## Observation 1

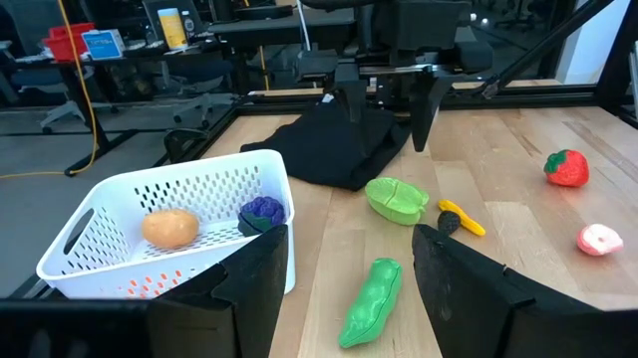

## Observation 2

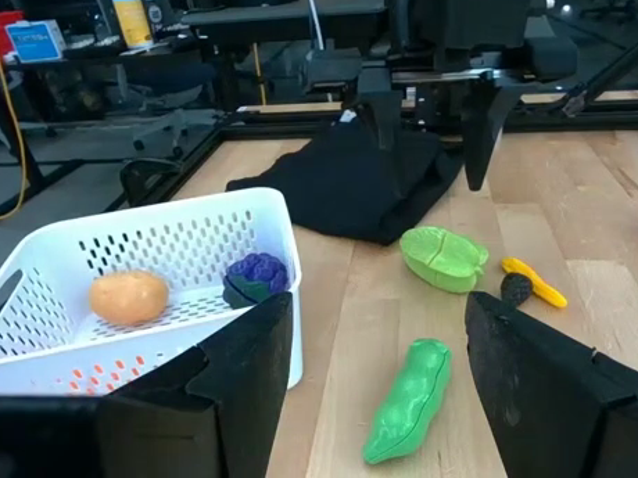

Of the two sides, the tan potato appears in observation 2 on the left.
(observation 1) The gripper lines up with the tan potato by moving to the left.
